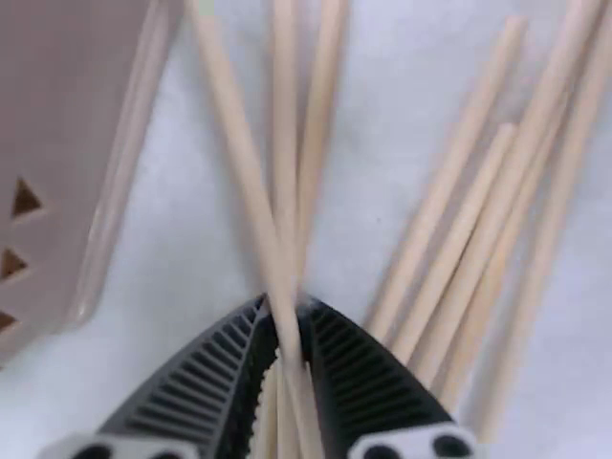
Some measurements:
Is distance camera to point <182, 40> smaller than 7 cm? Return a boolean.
false
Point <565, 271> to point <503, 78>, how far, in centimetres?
Roughly 5.3 cm in a straight line.
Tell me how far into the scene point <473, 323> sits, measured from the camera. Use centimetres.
I'd say 12.3 cm.
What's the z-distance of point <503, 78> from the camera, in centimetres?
Around 10.8 cm.
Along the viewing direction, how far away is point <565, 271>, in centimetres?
Roughly 11.5 cm.
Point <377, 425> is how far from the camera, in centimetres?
That's 8.4 cm.
